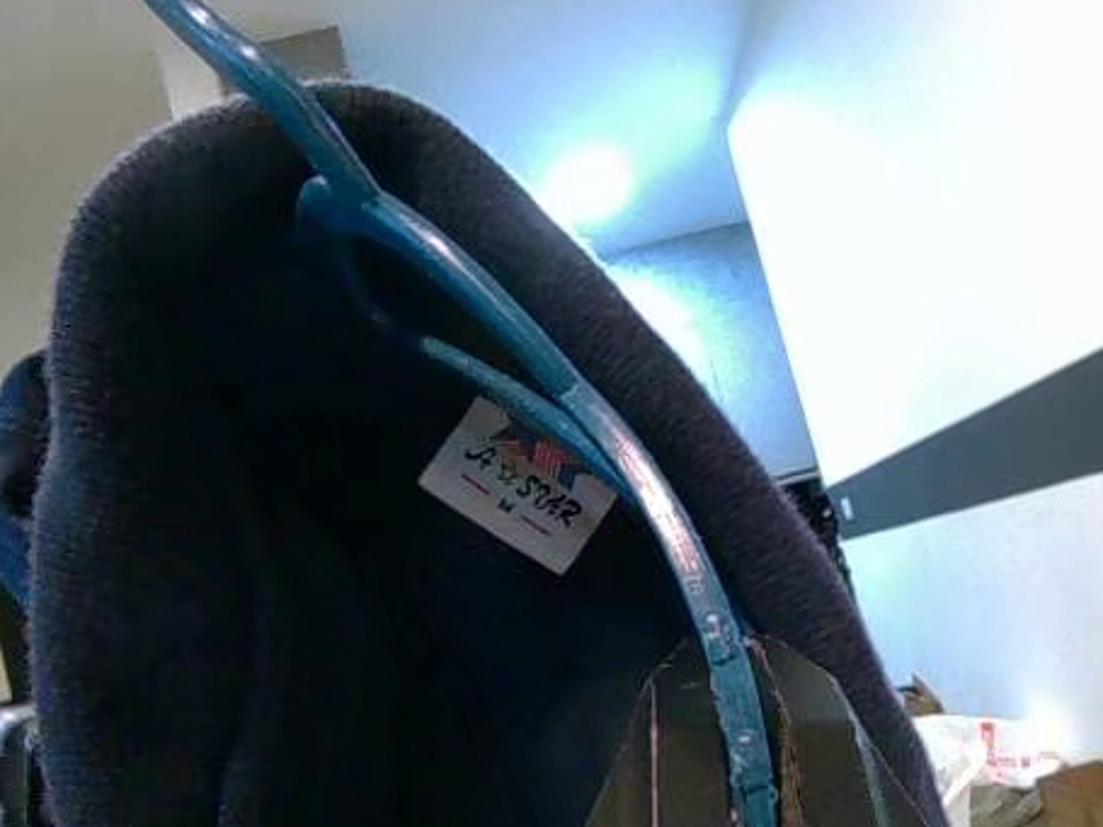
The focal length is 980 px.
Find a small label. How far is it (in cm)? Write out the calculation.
Pixel: (517, 486)
Endpoints: (448, 437), (591, 534)
Size in pixels = sqrt((591 - 448)^2 + (534 - 437)^2) = 173 px
True size: about 2.4 cm
Depth = focal length * true size / size in pixels = 980 * 2.4 / 173 = 13.6 cm
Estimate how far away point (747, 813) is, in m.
0.074
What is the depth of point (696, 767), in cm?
7.6
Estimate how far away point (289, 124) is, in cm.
9.4
